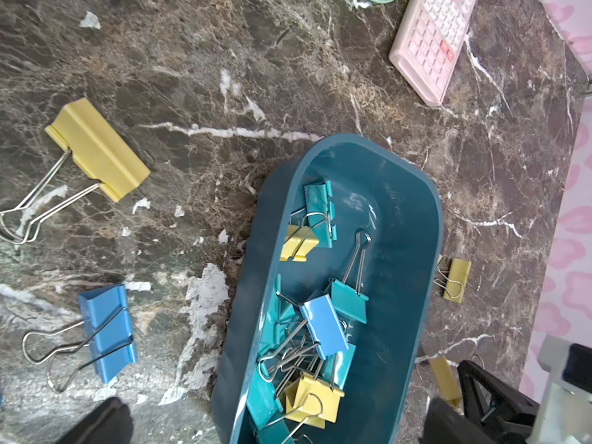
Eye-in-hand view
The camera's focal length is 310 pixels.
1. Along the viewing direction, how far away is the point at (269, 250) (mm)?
approximately 187 millimetres
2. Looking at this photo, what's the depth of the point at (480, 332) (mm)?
approximately 474 millimetres
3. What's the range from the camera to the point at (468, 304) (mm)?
approximately 449 millimetres
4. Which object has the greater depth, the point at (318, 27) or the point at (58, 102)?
the point at (318, 27)
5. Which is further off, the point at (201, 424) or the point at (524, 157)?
the point at (524, 157)
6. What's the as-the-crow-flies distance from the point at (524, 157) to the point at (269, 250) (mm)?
approximately 490 millimetres
